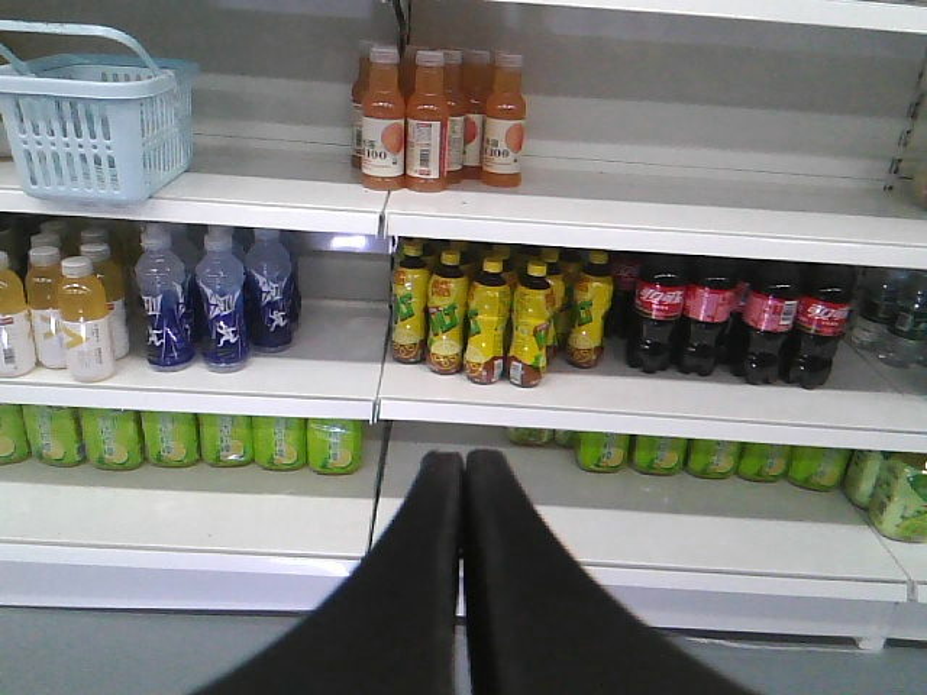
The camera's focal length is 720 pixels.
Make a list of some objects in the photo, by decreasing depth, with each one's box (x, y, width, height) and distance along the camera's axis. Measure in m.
- green can: [632, 436, 56, 39]; 1.355 m
- green can: [575, 431, 55, 41]; 1.353 m
- green can: [687, 439, 55, 40]; 1.350 m
- green can: [737, 443, 54, 39]; 1.347 m
- green can: [788, 446, 64, 45]; 1.340 m
- green can: [252, 417, 55, 54]; 1.299 m
- green can: [198, 414, 55, 54]; 1.298 m
- green can: [307, 418, 58, 57]; 1.292 m
- green can: [142, 411, 58, 57]; 1.281 m
- green can: [23, 405, 62, 61]; 1.258 m
- dark soda bottle: [676, 256, 61, 120]; 1.165 m
- dark soda bottle: [626, 255, 61, 119]; 1.164 m
- dark soda bottle: [781, 265, 75, 124]; 1.153 m
- orange juice bottle: [462, 49, 30, 131]; 1.124 m
- orange juice bottle: [481, 52, 46, 135]; 1.097 m
- orange juice bottle: [443, 49, 23, 135]; 1.081 m
- orange juice bottle: [406, 51, 43, 142]; 1.030 m
- orange juice bottle: [362, 45, 44, 145]; 1.022 m
- light blue basket: [0, 20, 197, 184]; 0.861 m

